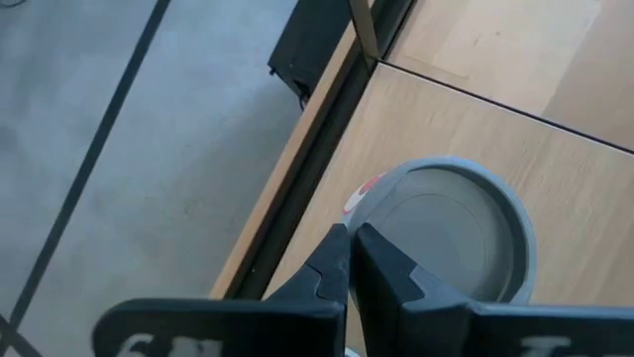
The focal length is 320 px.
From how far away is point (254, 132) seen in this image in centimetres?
118.6

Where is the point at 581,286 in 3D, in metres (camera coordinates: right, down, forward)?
(0.111, 0.044, 0.135)

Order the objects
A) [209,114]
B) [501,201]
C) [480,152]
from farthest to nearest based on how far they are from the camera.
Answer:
[209,114] > [480,152] > [501,201]

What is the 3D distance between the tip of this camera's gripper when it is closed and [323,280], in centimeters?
4.5

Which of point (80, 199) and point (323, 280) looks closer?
point (323, 280)

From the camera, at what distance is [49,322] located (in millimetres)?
1409

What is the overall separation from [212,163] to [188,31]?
23.10 inches

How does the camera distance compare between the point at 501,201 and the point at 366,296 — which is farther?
the point at 501,201

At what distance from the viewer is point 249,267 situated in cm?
20.3

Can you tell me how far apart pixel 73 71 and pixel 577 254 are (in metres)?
1.961

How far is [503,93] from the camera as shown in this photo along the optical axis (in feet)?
0.623

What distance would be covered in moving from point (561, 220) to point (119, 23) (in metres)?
1.831

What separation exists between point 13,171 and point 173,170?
973 mm

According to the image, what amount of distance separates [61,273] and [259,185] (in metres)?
1.040

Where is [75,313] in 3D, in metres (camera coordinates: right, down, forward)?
(-1.052, 0.569, 1.368)

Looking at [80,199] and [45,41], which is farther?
[45,41]

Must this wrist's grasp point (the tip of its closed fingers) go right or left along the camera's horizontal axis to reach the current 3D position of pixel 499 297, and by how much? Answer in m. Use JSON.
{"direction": "right", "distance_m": 0.050}

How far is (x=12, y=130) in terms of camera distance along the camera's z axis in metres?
1.595

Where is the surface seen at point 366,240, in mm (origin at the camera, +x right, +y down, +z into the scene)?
(13, 16, 90)

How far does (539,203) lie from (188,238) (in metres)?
1.259

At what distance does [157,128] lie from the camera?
1.327 metres

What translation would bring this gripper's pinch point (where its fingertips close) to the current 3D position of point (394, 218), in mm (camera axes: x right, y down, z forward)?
(16, -6, 2)

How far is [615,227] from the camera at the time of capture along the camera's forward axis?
13.4 cm

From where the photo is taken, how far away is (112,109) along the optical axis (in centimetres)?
141.3

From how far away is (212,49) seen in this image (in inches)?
50.73

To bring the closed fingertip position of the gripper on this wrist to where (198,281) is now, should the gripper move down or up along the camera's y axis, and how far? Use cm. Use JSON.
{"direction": "down", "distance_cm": 35.3}

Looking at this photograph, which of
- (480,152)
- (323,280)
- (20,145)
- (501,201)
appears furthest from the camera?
(20,145)
